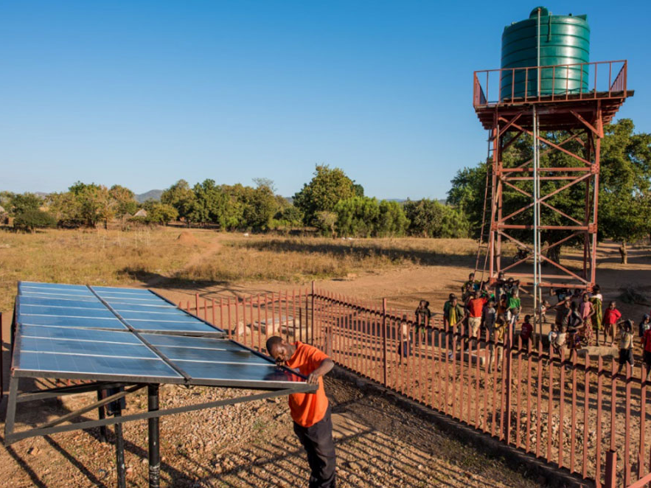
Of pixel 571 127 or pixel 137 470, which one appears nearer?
pixel 137 470

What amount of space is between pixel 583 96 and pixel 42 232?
153ft

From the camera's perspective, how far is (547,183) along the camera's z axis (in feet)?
77.4

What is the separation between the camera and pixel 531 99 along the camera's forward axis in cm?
1372

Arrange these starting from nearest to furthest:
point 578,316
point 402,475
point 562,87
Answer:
point 402,475 → point 578,316 → point 562,87

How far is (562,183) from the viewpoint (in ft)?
76.8

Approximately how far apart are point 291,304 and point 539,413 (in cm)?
1185

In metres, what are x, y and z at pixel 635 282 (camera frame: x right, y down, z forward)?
(14.04, 1.76, 22.06)

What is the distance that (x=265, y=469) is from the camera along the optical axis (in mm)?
5904

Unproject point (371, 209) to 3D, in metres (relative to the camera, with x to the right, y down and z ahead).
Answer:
(4.74, -3.55, 51.17)

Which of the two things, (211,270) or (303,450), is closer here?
(303,450)

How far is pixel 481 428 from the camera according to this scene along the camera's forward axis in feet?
21.4

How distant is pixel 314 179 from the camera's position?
64127 mm

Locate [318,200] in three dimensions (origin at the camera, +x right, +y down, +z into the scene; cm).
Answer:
(-90, -543, 6136)

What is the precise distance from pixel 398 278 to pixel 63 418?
20913 millimetres

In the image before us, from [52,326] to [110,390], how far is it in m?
2.45

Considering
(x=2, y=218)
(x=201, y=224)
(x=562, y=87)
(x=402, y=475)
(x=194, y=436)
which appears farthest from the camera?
(x=201, y=224)

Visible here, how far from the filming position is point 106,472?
5890 millimetres

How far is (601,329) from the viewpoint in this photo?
40.9 ft

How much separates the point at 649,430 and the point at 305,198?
5876 centimetres

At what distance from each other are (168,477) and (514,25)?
14.3 metres

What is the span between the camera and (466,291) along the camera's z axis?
13.4m

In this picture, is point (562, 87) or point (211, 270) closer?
point (562, 87)
